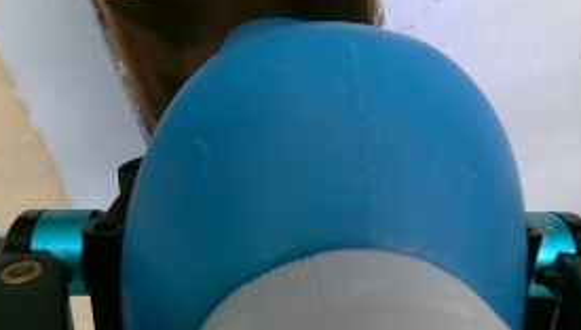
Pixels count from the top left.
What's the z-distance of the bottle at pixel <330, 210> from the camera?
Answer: Approximately 7.7 cm
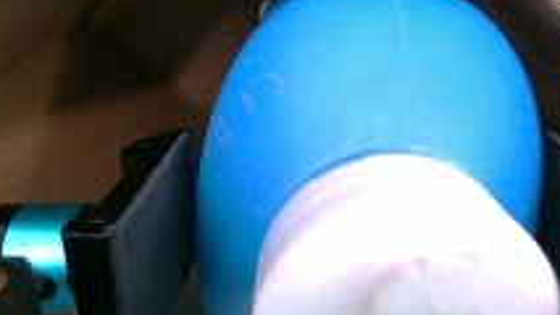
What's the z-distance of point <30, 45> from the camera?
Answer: Approximately 16.2 cm
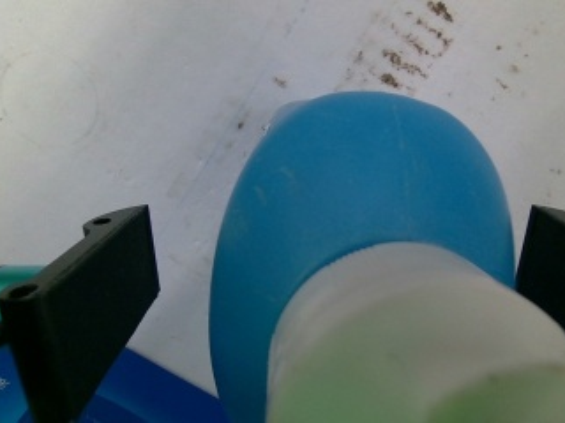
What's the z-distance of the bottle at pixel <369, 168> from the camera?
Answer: Approximately 5.4 cm
